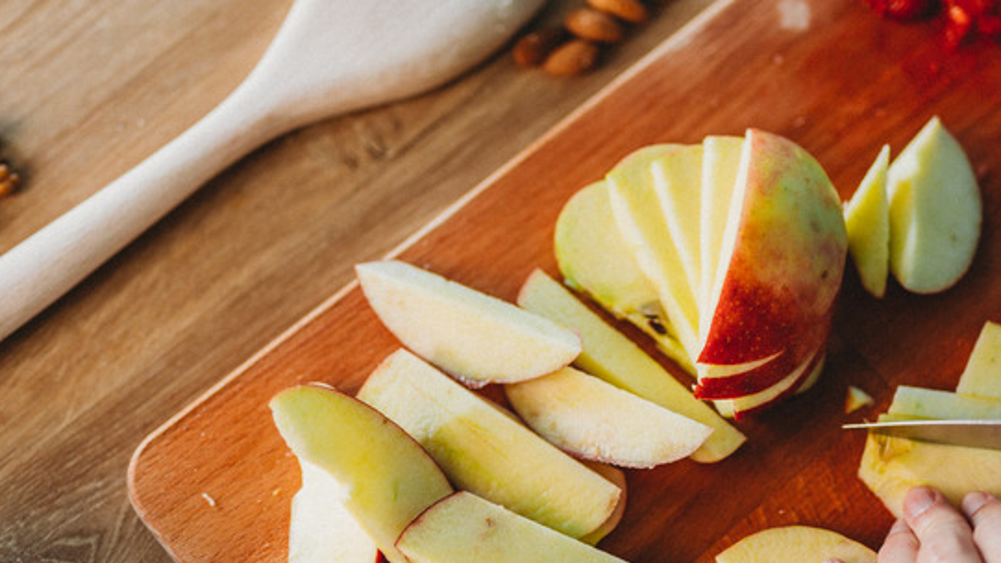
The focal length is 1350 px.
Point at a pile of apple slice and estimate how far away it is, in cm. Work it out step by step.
Pixel: (715, 260)
Endpoints: (596, 182), (826, 337)
Apparent size = sqrt((826 - 596)^2 + (337 - 182)^2) = 277 px
Actual size ≈ 7.8 cm
Distance from the camera = focal length * actual size / apparent size = 1350 * 7.8 / 277 = 38.0 cm
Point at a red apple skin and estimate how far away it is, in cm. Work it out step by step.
Pixel: (778, 256)
Endpoints: (753, 360), (802, 149)
Apparent size = sqrt((802 - 753)^2 + (360 - 149)^2) = 217 px
Actual size ≈ 5.9 cm
Distance from the camera = focal length * actual size / apparent size = 1350 * 5.9 / 217 = 36.7 cm
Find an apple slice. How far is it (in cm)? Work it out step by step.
Pixel: (489, 447)
Endpoints: (370, 373), (604, 523)
Apparent size = sqrt((604 - 370)^2 + (523 - 373)^2) = 278 px
Actual size ≈ 8.0 cm
Distance from the camera = focal length * actual size / apparent size = 1350 * 8.0 / 278 = 38.8 cm
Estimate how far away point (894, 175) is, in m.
0.41
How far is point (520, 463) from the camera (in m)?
0.39
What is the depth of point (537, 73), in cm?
45.0
